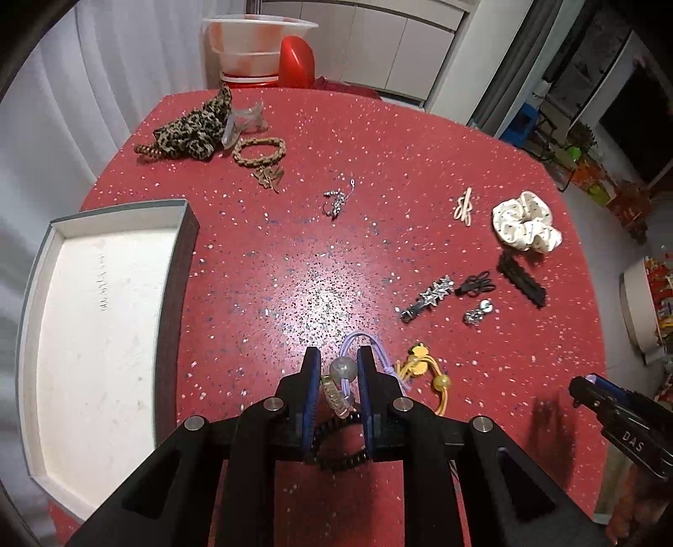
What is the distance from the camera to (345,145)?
270 mm

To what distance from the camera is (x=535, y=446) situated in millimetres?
167

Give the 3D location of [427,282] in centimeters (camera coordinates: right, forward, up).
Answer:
(7.6, 21.5, 0.3)

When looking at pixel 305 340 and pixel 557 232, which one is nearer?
pixel 305 340

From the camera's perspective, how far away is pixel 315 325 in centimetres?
18.6

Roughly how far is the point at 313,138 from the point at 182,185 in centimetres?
15.6

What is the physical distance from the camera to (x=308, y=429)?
0.07 m

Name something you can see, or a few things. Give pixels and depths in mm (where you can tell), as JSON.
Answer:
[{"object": "purple tie", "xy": [365, 343]}, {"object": "braided band", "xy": [259, 152]}, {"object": "yellow tie", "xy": [424, 368]}, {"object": "clear clip", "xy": [246, 122]}, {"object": "red table", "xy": [378, 139], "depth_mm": 286}, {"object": "box", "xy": [105, 320]}]

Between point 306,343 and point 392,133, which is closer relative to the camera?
point 306,343

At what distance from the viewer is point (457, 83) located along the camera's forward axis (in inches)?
40.86

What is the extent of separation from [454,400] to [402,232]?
0.15m

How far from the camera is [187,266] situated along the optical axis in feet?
0.59

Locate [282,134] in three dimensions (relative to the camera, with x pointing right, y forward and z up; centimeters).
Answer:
(-6.8, 26.6, 18.1)

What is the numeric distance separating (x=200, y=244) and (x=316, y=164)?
141 millimetres

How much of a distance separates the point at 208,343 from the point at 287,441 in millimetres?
132

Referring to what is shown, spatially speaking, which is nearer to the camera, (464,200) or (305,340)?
(305,340)

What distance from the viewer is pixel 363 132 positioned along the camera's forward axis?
287 millimetres

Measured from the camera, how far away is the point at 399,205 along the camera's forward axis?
24.4cm
